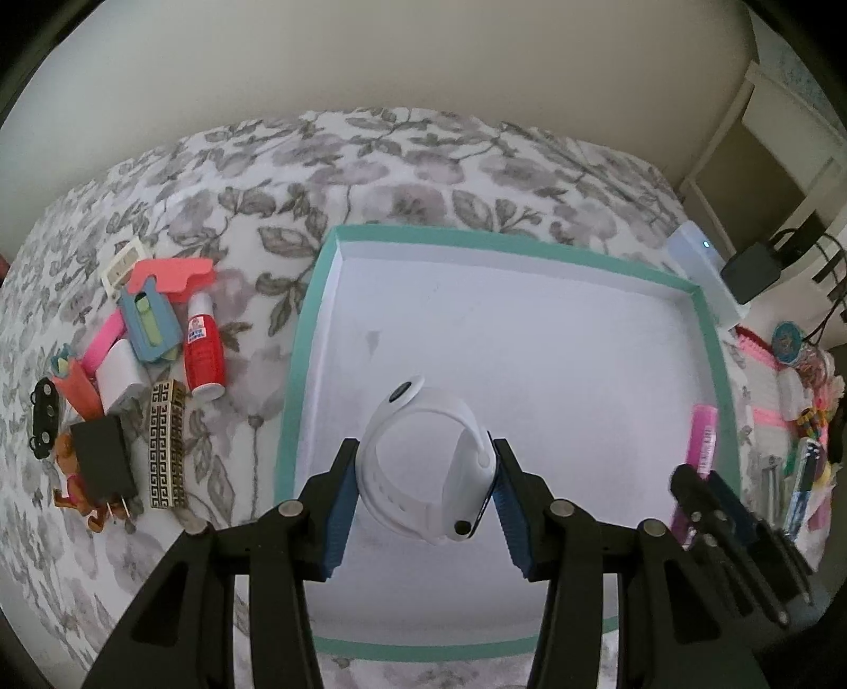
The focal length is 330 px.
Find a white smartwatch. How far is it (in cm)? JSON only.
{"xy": [469, 482], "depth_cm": 10.2}
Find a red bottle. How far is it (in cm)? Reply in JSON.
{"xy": [204, 347], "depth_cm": 16.4}
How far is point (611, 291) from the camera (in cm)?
21.3
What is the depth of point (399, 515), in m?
0.11
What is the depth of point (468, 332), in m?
0.19
